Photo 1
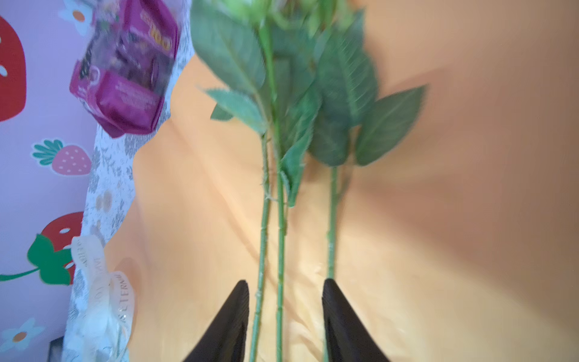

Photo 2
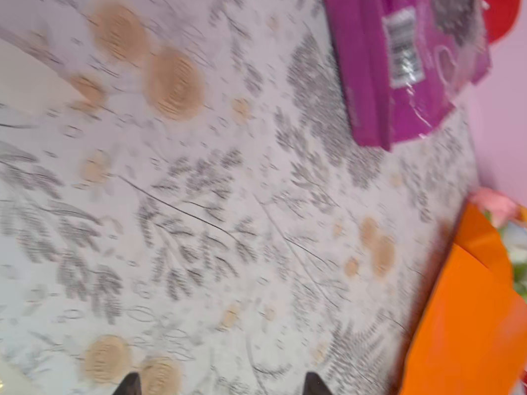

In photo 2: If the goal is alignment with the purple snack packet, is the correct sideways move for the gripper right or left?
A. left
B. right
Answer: B. right
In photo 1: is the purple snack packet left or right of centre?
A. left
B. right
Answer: A. left
